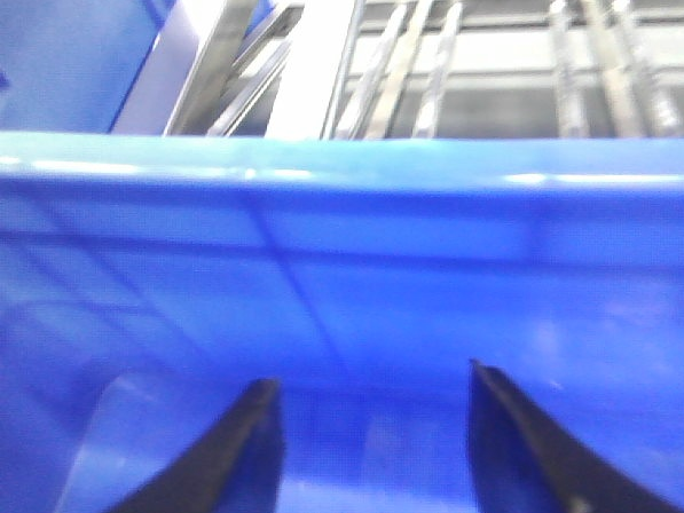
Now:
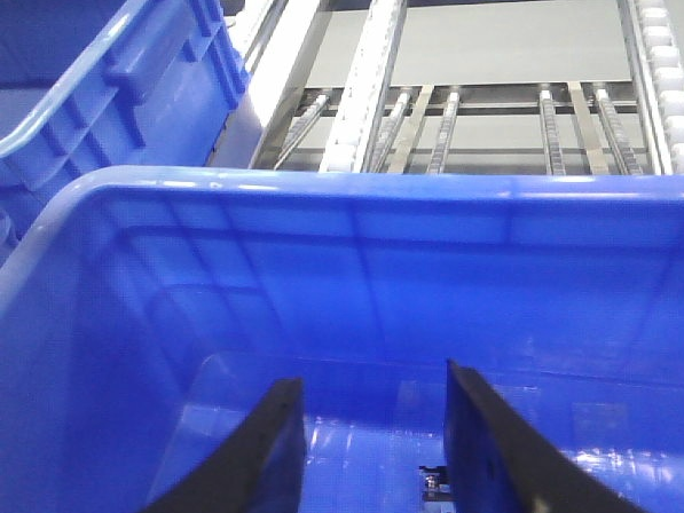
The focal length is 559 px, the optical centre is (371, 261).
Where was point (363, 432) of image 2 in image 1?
[320, 489]
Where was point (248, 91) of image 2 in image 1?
[180, 0]
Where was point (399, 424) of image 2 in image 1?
[368, 479]
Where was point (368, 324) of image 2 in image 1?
[317, 351]
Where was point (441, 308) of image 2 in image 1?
[421, 337]
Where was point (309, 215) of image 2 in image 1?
[187, 215]
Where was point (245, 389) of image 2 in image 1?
[161, 427]
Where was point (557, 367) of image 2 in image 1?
[591, 403]
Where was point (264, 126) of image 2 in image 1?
[199, 51]
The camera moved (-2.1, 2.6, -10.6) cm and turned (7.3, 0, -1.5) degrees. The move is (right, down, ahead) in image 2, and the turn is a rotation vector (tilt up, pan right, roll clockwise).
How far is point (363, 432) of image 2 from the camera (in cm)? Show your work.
In image 1: (320, 489)
Lens distortion: small
Without the rotation = (320, 489) rotated by (-7.3, 0, 1.5) degrees = (309, 576)
Parallax in y = 576 - 432 = 144 px
Pixels from centre = 576 - 261 = 315 px
Depth = (focal length * move down - pixels from centre * move ahead) / parallax = (559 * 2.6 - 315 * (-10.6)) / 144 = (1453.4 - (-3339)) / 144 = 4792.4 / 144 = 33.3 cm
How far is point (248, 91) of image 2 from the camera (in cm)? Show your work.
In image 1: (180, 0)
Lens distortion: small
Without the rotation = (180, 0) rotated by (-7.3, 0, 1.5) degrees = (195, 78)
Parallax in x = 195 - 248 = -53 px
Pixels from centre = 195 - 371 = -176 px
Depth = (focal length * move right - pixels from centre * move ahead) / parallax = (559 * (-2.1) - (-176) * (-10.6)) / (-53) = (-1173.9 - 1865.6) / (-53) = -3039.5 / (-53) = 57.3 cm
